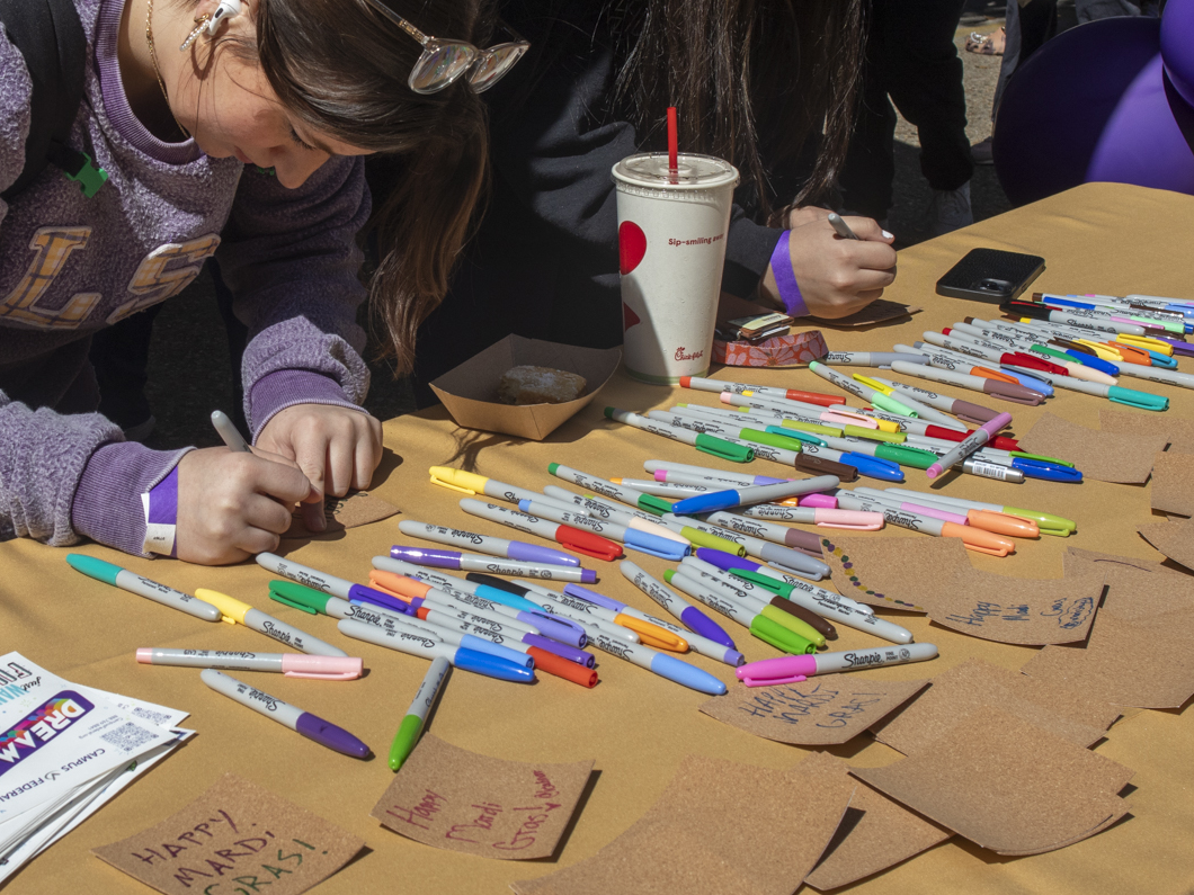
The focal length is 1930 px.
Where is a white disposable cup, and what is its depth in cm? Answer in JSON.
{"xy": [669, 260], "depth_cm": 149.0}
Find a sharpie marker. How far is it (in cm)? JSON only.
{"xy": [255, 661], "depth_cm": 113.0}
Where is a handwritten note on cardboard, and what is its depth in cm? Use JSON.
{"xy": [234, 852], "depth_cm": 98.2}
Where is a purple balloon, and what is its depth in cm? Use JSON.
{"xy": [1099, 116], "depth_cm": 251.0}
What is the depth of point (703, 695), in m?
1.117
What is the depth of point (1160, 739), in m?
1.079
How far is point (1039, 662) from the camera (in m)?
1.135
